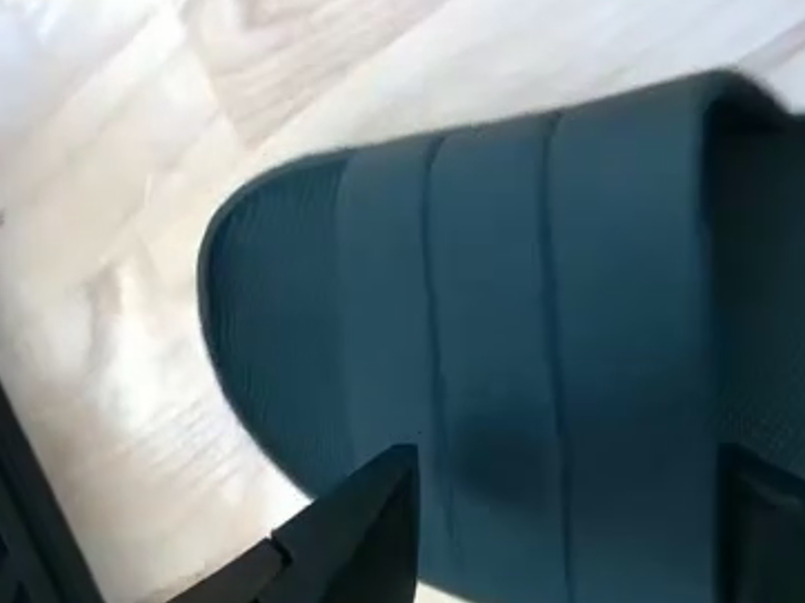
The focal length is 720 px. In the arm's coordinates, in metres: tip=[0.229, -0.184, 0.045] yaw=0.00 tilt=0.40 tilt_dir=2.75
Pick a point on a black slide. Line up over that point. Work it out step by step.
Black slide: at (605, 288)
Going straight down, the gripper lands at: (566, 462)
Error right in the picture ≈ 0.006 m
Error up in the picture ≈ 0.027 m
Picture right, in the arm's axes = (cos(yaw), sin(yaw)) = (cos(0.00), sin(0.00)) = (1.000, 0.000)
Picture up, in the arm's axes = (-sin(yaw), cos(yaw)) = (0.000, 1.000)
Move = error right × picture right + error up × picture up = 0.006 × (1.000, 0.000) + 0.027 × (0.000, 1.000) = (0.006, 0.027) m
Goal = tip + move = (0.229, -0.184) + (0.006, 0.027) = (0.235, -0.157) m
Length of the move = √(0.006² + 0.027²) = 0.028 m
Lined up to begin with (within 0.02 m)? 0.028 ≥ 0.02, so no
